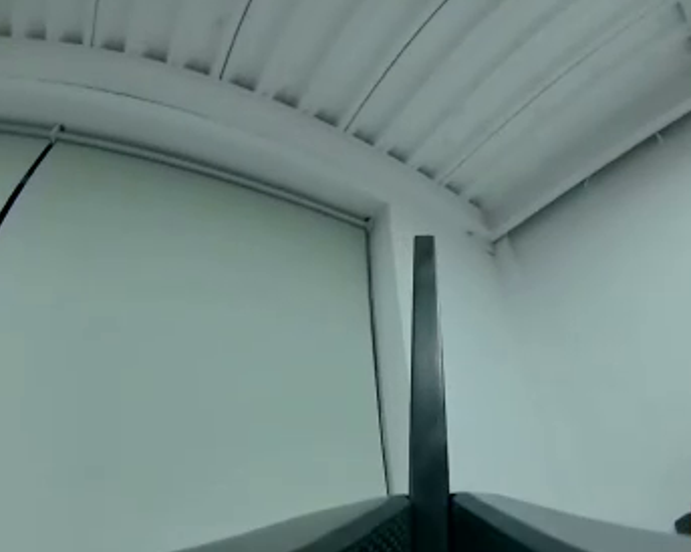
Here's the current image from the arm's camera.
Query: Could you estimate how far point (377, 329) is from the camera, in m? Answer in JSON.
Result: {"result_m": 1.5}
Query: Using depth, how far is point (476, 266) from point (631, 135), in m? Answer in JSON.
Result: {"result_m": 1.3}
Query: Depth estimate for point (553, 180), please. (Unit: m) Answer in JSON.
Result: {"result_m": 1.7}
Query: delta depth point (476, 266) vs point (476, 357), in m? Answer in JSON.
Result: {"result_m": 0.5}
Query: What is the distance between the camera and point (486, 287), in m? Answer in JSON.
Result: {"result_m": 1.9}
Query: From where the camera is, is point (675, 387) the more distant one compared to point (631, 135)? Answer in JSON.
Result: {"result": false}
